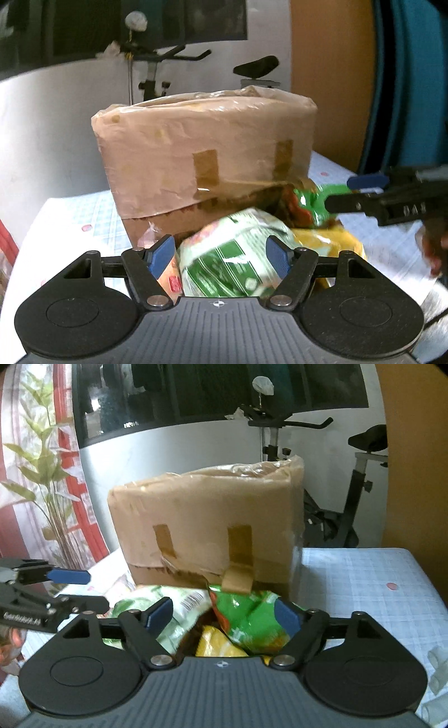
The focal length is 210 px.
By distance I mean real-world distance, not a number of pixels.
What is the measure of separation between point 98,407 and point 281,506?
1618 mm

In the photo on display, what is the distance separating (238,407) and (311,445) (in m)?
0.83

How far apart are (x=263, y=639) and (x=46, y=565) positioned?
26.5cm

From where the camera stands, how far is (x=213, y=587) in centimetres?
22.2

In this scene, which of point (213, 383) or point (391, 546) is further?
point (213, 383)

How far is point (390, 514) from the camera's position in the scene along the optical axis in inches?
18.29

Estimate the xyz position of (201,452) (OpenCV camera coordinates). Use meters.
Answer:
(-0.159, -0.743, 1.470)

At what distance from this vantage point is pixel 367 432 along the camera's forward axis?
0.60 metres

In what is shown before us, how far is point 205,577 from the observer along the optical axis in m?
0.29

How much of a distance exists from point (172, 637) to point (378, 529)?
1.28 meters

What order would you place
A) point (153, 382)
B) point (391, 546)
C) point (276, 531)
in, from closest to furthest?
point (276, 531) < point (391, 546) < point (153, 382)

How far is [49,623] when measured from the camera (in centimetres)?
11.4

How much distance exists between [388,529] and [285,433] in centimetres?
116.9

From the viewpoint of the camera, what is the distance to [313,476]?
4.527 ft

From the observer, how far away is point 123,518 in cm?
31.0

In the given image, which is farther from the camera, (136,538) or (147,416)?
(147,416)

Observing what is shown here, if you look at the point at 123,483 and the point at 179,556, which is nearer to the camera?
the point at 179,556

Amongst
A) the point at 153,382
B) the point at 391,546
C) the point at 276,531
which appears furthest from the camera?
the point at 153,382

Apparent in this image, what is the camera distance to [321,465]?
128.4 cm

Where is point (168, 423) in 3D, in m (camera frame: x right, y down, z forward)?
(-0.413, -0.979, 1.371)

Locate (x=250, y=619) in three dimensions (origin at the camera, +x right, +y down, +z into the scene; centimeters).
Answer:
(3.0, 7.2, 20.7)

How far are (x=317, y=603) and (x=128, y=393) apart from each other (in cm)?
175.3

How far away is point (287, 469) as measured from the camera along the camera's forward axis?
0.20 metres
